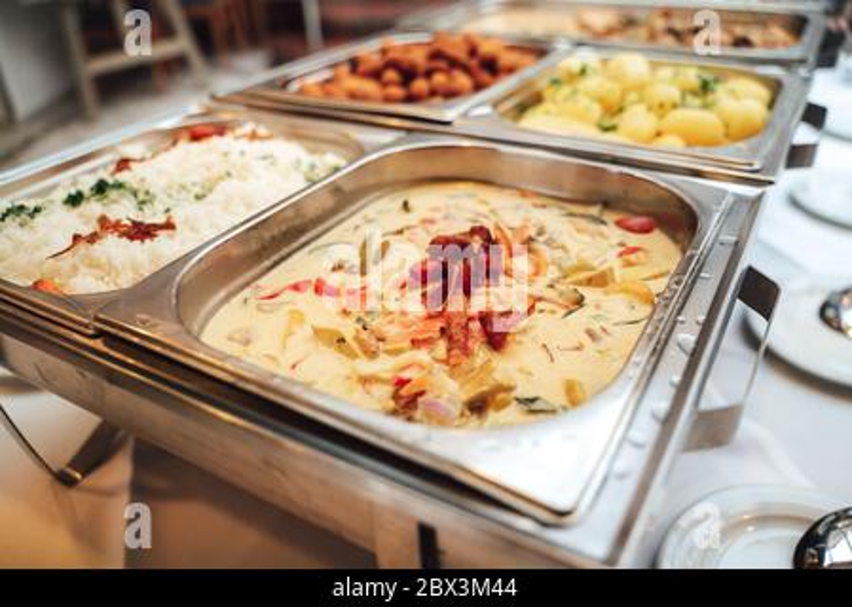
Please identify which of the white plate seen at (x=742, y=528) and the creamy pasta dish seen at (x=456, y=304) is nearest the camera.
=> The white plate.
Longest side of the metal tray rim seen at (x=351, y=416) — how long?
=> 25.7 cm.
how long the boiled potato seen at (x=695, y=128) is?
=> 5.1 cm.
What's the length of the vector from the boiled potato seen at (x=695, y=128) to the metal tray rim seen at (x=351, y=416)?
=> 44.1 cm.
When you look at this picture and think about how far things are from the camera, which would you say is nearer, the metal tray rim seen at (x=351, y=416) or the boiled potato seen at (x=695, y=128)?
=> The metal tray rim.
